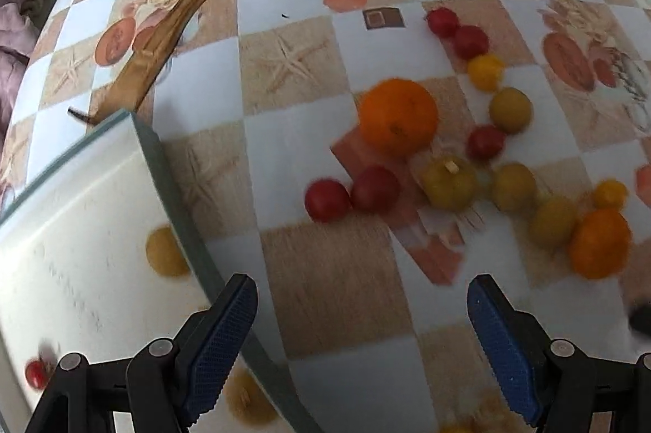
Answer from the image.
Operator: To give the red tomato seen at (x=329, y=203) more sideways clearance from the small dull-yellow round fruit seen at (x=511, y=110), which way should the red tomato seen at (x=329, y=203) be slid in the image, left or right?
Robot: Left.
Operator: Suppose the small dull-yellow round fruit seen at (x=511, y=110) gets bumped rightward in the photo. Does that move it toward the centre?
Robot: No.
